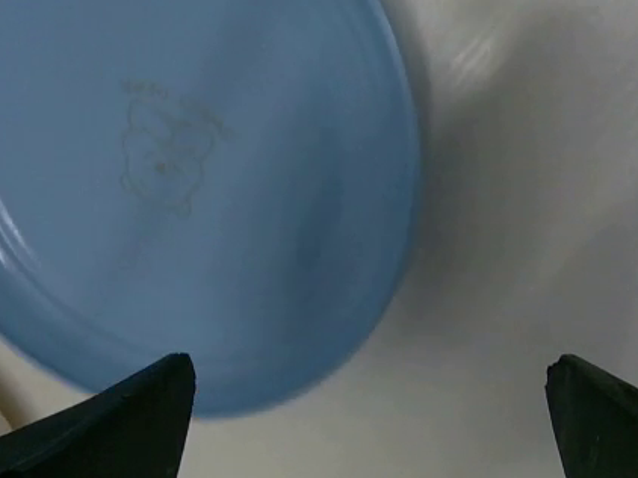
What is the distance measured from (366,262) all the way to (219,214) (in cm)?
5.9

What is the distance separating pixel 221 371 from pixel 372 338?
0.202 feet

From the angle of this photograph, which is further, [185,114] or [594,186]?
[185,114]

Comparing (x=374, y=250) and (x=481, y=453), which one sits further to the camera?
(x=481, y=453)

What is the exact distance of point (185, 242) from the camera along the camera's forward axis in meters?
0.233

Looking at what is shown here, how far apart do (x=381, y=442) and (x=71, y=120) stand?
0.173 metres

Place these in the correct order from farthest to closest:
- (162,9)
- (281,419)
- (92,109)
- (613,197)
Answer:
(281,419) → (92,109) → (162,9) → (613,197)

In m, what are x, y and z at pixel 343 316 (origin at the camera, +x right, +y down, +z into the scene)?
(0.009, 0.028, 0.212)

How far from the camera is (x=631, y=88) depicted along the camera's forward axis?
170 millimetres

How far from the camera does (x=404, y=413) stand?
23.0 cm

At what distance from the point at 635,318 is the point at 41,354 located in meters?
0.233

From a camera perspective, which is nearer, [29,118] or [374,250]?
[374,250]

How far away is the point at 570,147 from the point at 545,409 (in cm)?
9.6

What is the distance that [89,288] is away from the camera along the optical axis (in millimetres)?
250

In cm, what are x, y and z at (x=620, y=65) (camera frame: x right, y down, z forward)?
(8.9, -5.1, 17.0)

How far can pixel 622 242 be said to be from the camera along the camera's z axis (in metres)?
0.184

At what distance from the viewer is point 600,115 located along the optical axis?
0.574 ft

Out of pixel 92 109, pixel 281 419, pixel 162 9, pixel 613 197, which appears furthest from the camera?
pixel 281 419

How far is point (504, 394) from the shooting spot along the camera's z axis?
21.3 centimetres

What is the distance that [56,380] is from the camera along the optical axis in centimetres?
28.4

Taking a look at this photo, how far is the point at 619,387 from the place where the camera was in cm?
10.9

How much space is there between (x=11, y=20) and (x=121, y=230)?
8.3cm

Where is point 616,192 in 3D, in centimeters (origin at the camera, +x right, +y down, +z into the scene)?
(9.4, -1.5, 18.0)
